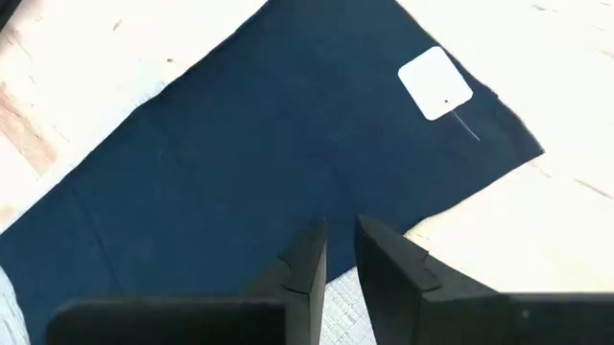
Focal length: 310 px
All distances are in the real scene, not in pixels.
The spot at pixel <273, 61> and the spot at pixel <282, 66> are 0.01 metres apart.
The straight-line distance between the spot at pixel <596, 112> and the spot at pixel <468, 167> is 0.09 metres.
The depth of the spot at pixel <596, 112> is 0.21 metres.
